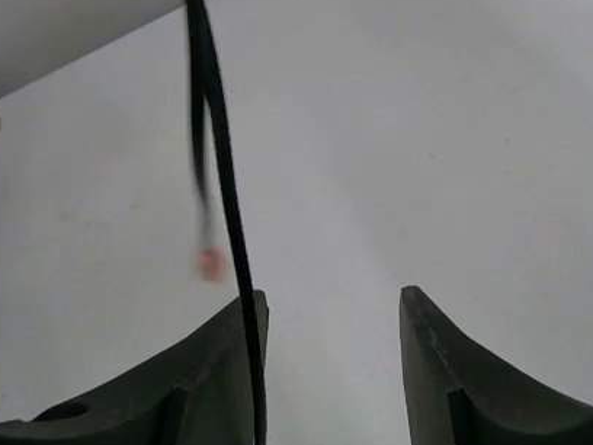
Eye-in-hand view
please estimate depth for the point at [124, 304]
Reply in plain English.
The point at [124, 304] has a depth from the camera of 50.6 cm.

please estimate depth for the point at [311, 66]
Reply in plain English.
The point at [311, 66] has a depth from the camera of 60.2 cm.

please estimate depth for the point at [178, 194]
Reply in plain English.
The point at [178, 194] has a depth from the camera of 56.0 cm.

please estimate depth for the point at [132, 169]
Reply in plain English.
The point at [132, 169] has a depth from the camera of 59.9 cm.

